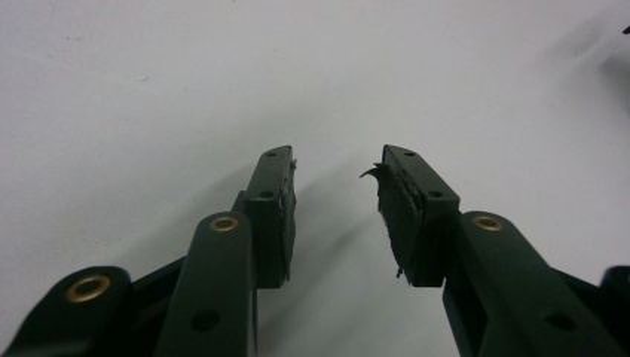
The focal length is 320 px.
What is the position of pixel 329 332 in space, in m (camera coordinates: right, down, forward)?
(0.004, 0.048, 0.100)

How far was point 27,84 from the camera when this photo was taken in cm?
11.3

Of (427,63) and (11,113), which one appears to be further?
(427,63)

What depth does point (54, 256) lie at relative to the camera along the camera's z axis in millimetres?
93

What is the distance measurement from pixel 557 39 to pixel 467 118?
0.11m

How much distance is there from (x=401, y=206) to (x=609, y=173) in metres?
0.15

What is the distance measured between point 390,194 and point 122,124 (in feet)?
0.32

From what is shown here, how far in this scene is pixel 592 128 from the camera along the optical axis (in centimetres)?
17.2

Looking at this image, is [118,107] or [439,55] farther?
[439,55]

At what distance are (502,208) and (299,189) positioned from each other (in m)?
0.09

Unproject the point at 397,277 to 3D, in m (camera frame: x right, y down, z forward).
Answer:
(0.029, 0.034, 0.112)

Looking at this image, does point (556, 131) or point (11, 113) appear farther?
point (556, 131)

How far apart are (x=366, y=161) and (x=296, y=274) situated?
5.3 cm

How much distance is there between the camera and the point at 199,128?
4.74 inches

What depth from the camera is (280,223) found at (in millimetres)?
77

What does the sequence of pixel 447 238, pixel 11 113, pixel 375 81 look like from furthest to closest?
pixel 375 81 → pixel 11 113 → pixel 447 238

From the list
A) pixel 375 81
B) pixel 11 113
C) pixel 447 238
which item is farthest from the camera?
pixel 375 81

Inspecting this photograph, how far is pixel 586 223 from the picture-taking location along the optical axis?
14.3 centimetres

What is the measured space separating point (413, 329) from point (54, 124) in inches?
5.50

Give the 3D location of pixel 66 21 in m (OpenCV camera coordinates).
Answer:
(-0.099, -0.063, 0.127)

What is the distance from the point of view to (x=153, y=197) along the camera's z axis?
0.11m

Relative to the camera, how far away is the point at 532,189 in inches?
5.68

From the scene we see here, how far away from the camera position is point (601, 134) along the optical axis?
172mm
